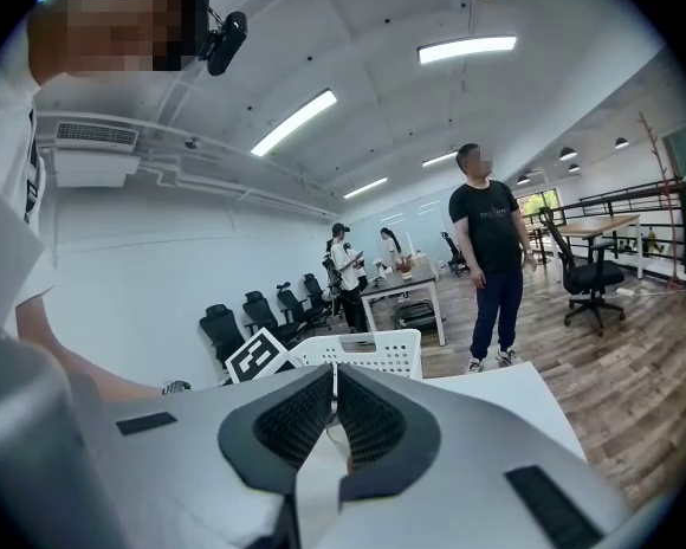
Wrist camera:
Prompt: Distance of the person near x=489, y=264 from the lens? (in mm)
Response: I'd say 976 mm.

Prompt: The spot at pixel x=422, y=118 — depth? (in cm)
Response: Its depth is about 296.6 cm.

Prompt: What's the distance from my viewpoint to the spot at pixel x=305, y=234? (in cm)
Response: Depth: 445.5 cm.

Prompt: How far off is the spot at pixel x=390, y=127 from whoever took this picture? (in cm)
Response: Roughly 312.4 cm.

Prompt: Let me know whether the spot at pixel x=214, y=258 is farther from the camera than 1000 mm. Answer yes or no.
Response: yes

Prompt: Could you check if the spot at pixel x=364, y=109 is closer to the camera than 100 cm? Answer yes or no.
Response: no

